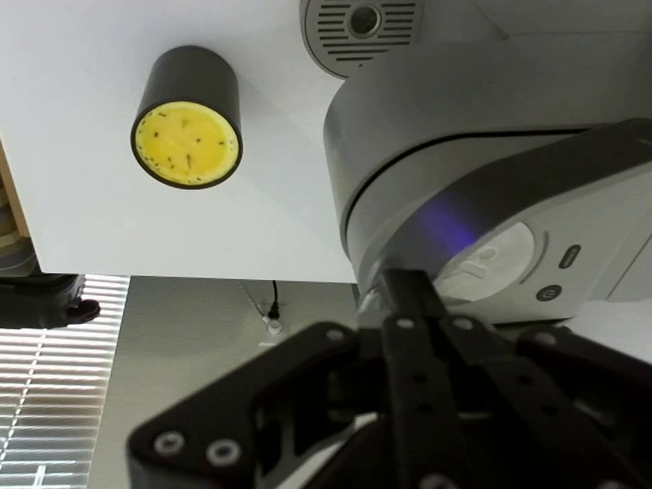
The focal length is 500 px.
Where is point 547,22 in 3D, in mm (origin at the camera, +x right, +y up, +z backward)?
(121, 122, -275)

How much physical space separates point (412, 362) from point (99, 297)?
1.171 meters

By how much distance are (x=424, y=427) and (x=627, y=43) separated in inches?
10.35

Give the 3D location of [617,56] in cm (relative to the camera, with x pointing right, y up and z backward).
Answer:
(14.5, 9.4, -25.1)

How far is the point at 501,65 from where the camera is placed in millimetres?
240

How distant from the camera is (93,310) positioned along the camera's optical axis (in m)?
1.097

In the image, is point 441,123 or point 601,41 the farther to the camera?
point 601,41

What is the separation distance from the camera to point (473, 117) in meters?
0.213

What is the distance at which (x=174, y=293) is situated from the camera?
113.3cm

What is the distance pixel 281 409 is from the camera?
0.326 ft

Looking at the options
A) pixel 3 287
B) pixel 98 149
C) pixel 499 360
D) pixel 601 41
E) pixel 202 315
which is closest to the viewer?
pixel 499 360

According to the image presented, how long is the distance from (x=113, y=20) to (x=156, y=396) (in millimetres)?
770

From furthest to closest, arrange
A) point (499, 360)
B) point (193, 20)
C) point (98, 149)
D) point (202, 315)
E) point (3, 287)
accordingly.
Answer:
1. point (202, 315)
2. point (3, 287)
3. point (98, 149)
4. point (193, 20)
5. point (499, 360)

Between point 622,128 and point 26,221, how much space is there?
0.595m

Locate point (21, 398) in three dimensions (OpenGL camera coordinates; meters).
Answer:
(-0.602, -0.304, -0.978)

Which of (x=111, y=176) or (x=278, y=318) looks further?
(x=278, y=318)

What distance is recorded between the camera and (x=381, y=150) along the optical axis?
21.7 cm

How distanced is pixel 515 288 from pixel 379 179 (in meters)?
0.087

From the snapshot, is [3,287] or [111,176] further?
[3,287]

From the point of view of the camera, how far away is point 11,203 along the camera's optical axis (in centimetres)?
58.5

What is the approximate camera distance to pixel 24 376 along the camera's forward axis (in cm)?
100.3

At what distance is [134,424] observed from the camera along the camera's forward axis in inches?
37.63

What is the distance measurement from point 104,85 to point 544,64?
0.391 metres
